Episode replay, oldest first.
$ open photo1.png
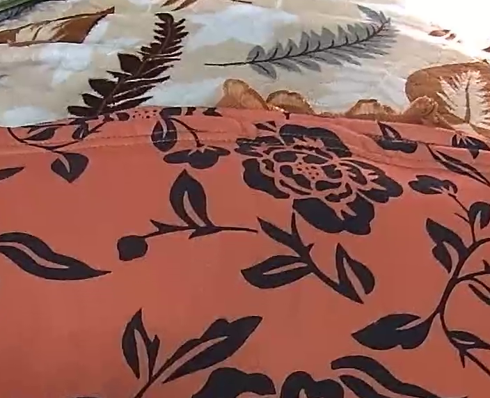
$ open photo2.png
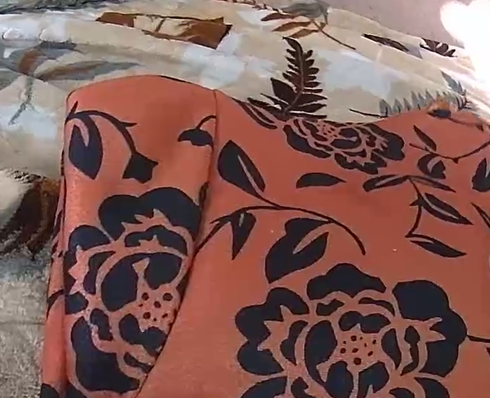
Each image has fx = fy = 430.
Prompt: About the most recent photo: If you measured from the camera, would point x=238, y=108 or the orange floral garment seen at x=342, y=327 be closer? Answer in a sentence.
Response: From the camera's viewpoint, the closer of point x=238, y=108 and the orange floral garment seen at x=342, y=327 is the orange floral garment seen at x=342, y=327.

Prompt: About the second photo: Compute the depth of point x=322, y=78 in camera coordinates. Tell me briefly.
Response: The depth of point x=322, y=78 is 0.372 m.

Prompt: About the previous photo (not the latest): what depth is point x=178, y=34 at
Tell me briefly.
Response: The z-distance from the camera to point x=178, y=34 is 0.367 m.

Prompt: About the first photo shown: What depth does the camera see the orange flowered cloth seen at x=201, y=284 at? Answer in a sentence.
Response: The depth of the orange flowered cloth seen at x=201, y=284 is 0.142 m.

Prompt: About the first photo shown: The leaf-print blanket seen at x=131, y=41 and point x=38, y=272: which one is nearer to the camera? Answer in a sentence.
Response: Of point x=38, y=272 and the leaf-print blanket seen at x=131, y=41, the one nearer the lens is point x=38, y=272.

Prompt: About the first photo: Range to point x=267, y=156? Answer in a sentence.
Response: Relative to the camera, point x=267, y=156 sits at a depth of 0.194 m.

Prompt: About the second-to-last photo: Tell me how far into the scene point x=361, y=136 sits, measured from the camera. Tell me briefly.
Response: Point x=361, y=136 sits 0.219 m from the camera.

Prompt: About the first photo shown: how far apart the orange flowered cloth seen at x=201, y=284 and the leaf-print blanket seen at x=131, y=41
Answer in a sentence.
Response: The Euclidean distance from the orange flowered cloth seen at x=201, y=284 to the leaf-print blanket seen at x=131, y=41 measures 0.285 m.

